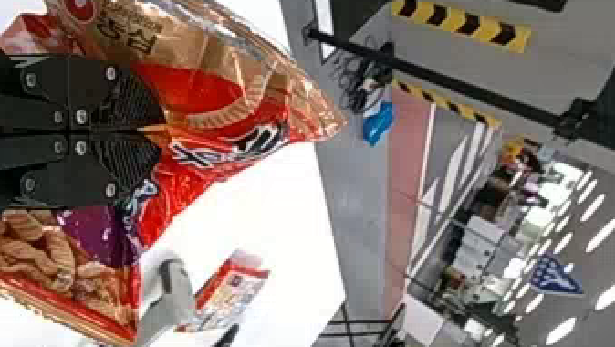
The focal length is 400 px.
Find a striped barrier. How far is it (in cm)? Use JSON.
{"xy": [504, 35], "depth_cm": 209.3}
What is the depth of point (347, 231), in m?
3.740
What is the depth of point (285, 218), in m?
0.970
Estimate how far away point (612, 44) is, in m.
1.932
